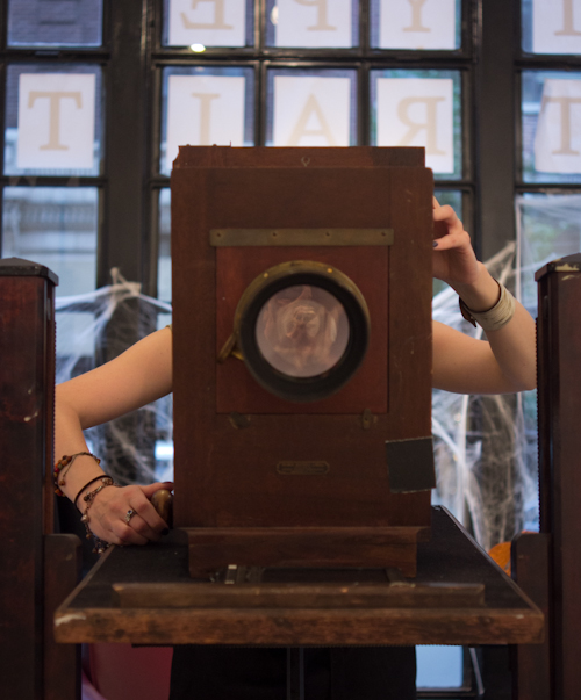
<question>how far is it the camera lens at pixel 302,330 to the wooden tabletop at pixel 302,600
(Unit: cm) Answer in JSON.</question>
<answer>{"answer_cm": 31.5}</answer>
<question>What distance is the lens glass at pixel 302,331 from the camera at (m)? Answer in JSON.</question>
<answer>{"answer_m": 1.181}</answer>
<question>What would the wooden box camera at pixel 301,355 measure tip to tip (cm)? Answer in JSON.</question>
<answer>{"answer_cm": 50.8}</answer>
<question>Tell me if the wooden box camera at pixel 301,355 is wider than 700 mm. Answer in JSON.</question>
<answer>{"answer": false}</answer>
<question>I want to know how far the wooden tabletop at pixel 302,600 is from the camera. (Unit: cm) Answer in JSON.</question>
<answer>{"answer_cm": 111.7}</answer>
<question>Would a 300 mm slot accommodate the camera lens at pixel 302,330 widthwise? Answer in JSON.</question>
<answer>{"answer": true}</answer>
